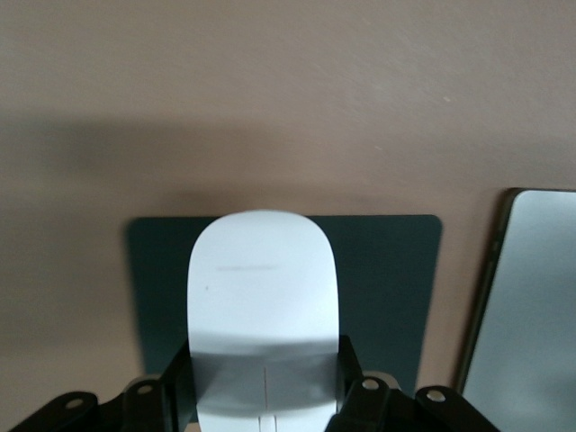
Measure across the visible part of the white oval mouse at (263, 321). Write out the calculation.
Physical span ~ 5.9 cm
Endpoints: (188, 321), (337, 321)
Span in pixels = 337 - 188 = 149 px
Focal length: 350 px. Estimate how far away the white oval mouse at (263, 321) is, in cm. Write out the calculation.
Distance = focal length * physical span / span in pixels = 350 * 5.9 / 149 = 13.9 cm
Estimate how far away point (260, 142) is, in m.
0.20
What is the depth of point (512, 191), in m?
0.23
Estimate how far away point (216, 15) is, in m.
0.18
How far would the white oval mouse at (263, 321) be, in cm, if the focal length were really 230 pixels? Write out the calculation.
Distance = focal length * physical span / span in pixels = 230 * 5.9 / 149 = 9.1 cm
